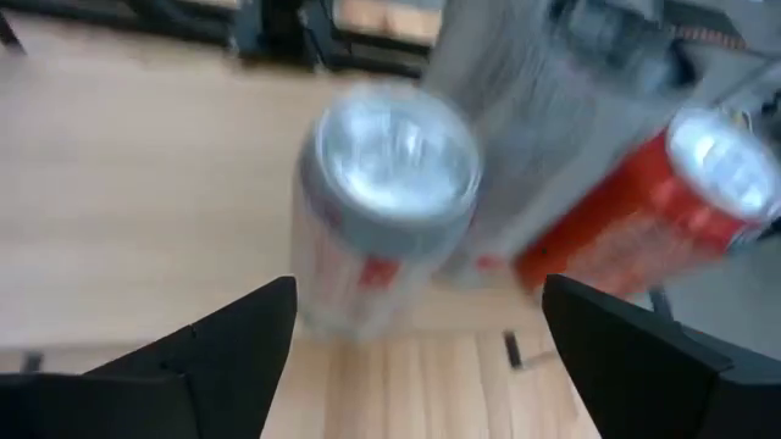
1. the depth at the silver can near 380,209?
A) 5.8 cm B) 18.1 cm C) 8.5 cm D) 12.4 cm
D)
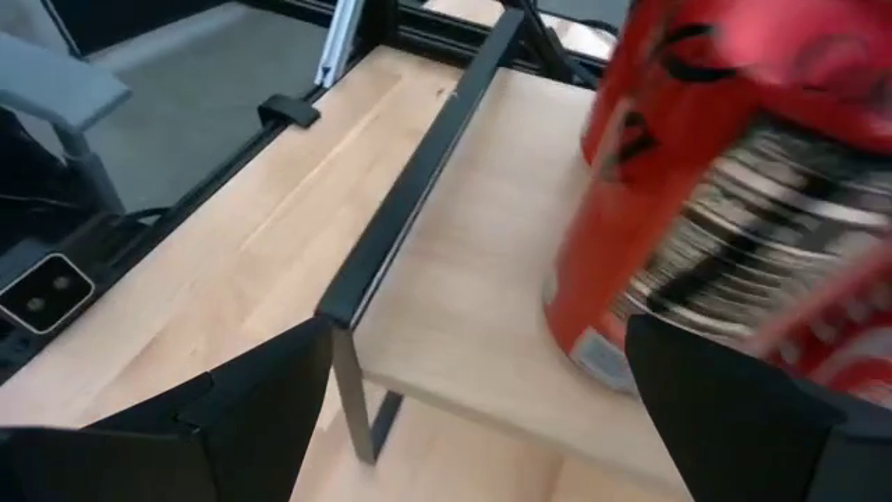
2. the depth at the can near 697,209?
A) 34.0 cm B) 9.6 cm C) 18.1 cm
B)
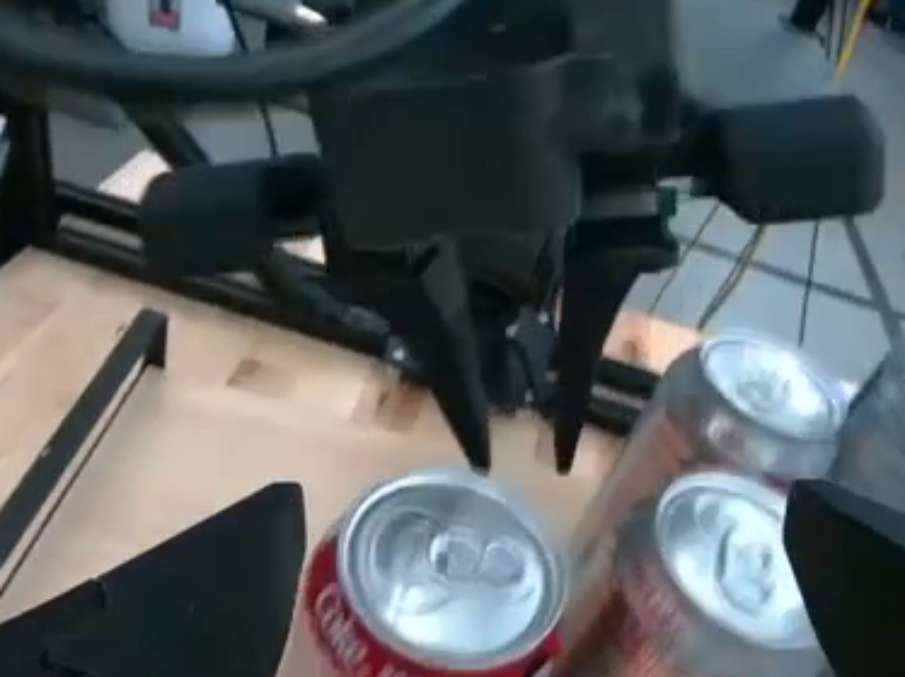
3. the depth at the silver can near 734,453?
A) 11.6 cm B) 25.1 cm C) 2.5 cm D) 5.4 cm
B)
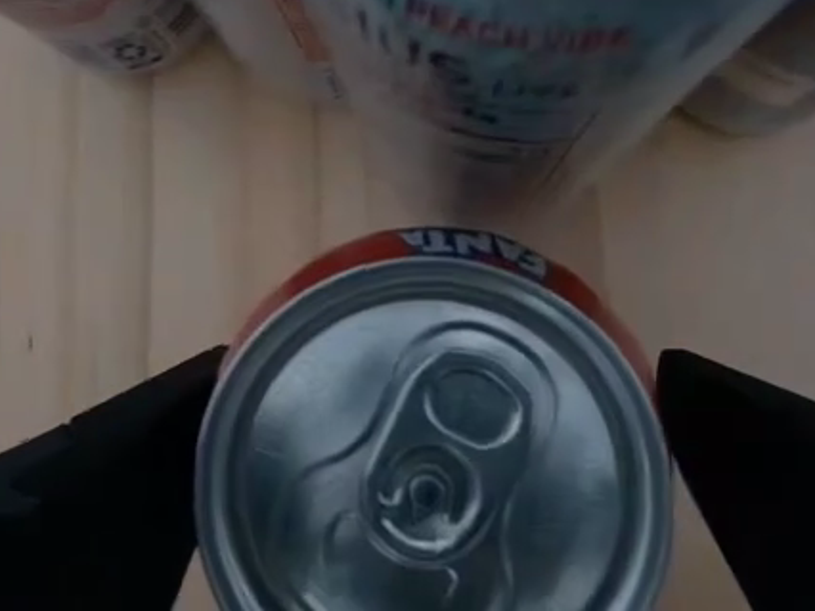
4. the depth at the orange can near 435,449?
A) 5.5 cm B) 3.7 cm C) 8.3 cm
C)
